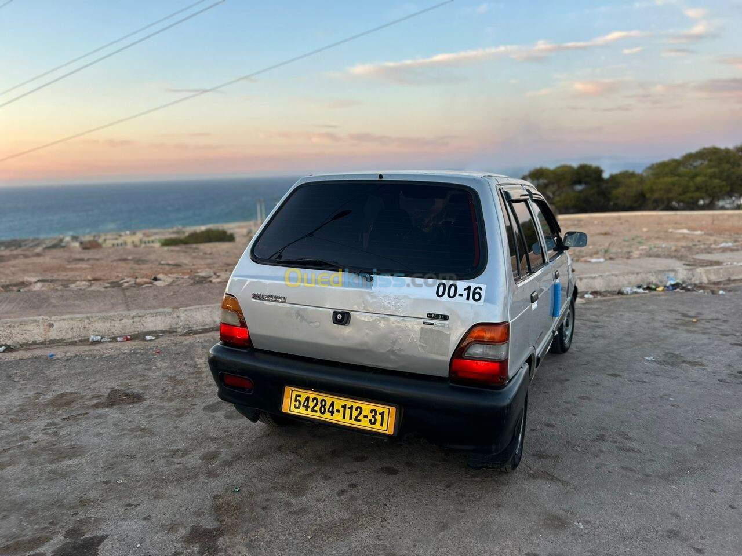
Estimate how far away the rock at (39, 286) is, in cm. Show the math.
Edge pixels: (28, 286), (54, 285)
True span ≈ 38.5 cm
Apparent span = √((54 - 28)² + (286 - 285)²) = 26 px
Focal length ≈ 540 px
Depth = focal length × true span / apparent span = 540 × 38.5 / 26 = 799.6 cm
